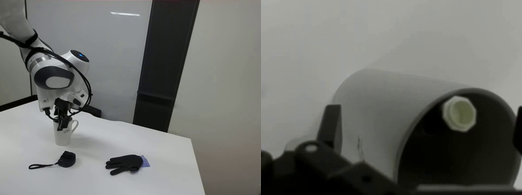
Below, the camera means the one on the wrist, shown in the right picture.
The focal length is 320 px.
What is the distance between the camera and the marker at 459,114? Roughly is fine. 15 cm.
